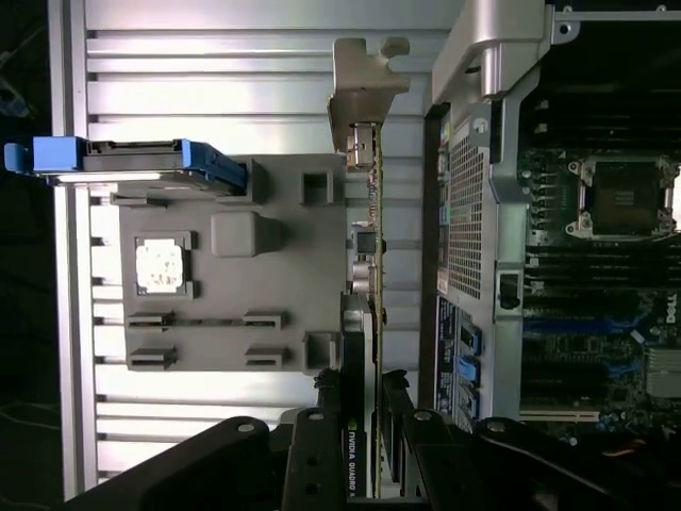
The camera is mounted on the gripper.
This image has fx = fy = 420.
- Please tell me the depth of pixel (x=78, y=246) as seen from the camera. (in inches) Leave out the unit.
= 16.3
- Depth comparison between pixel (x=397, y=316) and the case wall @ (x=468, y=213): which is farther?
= pixel (x=397, y=316)
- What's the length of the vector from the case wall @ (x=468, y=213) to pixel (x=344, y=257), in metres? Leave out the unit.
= 0.146
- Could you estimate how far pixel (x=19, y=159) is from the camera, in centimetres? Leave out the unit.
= 24.8
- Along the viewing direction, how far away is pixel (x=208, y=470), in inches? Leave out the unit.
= 3.4
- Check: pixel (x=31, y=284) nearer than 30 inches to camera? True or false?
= False
